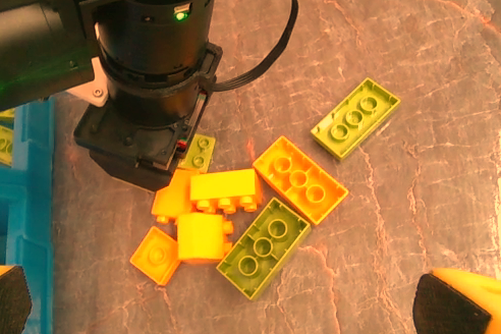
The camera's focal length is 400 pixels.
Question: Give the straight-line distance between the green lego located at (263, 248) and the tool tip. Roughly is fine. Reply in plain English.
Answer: Straight-line range from the fingertips to the green lego located at (263, 248): 197 mm.

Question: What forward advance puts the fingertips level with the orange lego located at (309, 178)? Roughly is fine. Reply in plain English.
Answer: Along the gripper's pointing direction, the orange lego located at (309, 178) lies ahead of the fingertips by 178 mm.

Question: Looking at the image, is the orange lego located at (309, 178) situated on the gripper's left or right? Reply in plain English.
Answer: In this image, the orange lego located at (309, 178) sits on the gripper's right.

